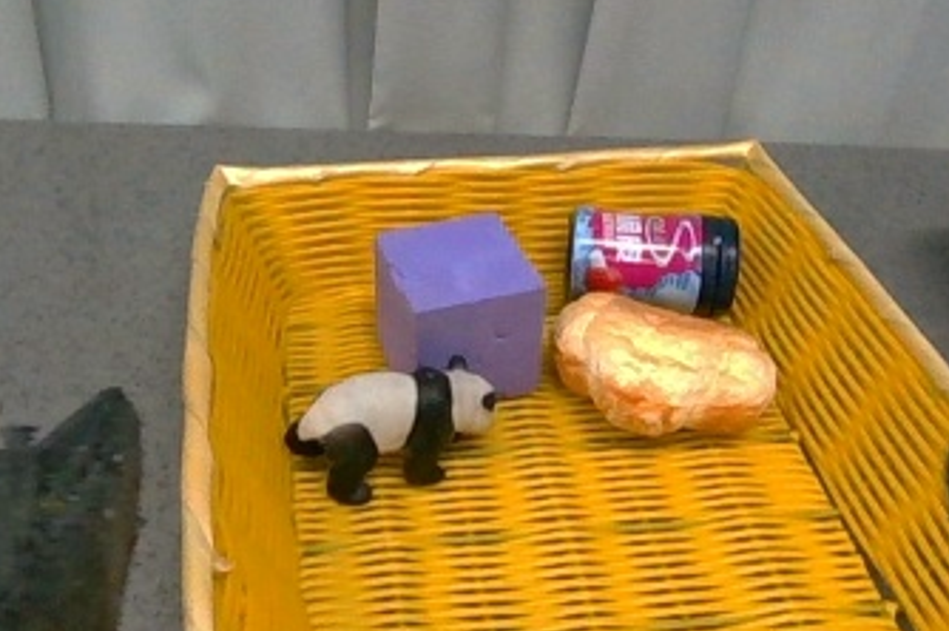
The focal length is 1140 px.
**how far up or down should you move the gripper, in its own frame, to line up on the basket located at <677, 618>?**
26.0 cm down

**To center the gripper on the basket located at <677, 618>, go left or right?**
Right

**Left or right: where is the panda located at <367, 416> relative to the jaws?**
Left

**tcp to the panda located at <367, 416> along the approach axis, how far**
Approx. 25.9 cm

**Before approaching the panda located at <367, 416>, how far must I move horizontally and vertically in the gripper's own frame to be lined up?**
3.3 cm left and 21.4 cm down

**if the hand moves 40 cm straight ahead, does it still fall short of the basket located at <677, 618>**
No

